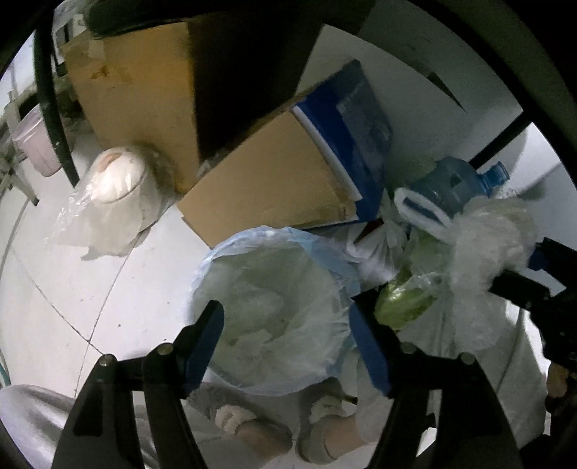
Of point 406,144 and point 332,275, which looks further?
point 406,144

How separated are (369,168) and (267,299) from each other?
317mm

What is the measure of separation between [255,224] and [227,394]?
38.3 cm

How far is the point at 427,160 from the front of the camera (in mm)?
461

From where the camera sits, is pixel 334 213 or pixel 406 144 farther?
pixel 406 144

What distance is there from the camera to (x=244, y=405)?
0.407 metres

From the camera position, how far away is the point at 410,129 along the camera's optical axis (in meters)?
0.394

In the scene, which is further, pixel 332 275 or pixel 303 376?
pixel 332 275

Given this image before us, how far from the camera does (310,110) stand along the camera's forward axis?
0.647 feet

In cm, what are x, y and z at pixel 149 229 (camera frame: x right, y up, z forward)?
(-37.0, 4.5, 52.6)

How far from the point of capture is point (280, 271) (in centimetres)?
40.9

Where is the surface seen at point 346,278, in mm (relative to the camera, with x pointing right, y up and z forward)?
(88, -46, 311)

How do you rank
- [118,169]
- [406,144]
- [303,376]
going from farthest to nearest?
[406,144] > [118,169] > [303,376]

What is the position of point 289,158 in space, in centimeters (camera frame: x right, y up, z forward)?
(0.5, 9.9, 23.6)

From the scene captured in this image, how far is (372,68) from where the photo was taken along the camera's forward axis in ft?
0.982

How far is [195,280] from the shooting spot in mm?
256

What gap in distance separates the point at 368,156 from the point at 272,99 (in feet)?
1.456

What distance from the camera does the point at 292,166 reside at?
243mm

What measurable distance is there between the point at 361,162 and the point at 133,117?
0.474m

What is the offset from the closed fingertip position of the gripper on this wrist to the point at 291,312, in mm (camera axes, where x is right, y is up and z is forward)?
(12, -98, 297)

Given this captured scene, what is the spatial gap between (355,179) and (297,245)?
12.5 centimetres

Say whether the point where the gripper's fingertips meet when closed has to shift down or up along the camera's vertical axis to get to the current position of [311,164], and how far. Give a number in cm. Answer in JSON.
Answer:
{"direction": "up", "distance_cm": 12.3}

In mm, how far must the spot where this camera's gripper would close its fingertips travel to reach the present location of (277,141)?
177

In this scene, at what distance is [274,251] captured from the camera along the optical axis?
34.5 cm

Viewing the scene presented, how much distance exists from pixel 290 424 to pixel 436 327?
410 millimetres

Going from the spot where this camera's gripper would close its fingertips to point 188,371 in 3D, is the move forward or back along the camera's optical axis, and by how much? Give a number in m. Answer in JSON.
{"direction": "back", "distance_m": 0.065}

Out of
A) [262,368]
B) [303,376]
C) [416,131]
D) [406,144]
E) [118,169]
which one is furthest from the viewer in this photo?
[406,144]
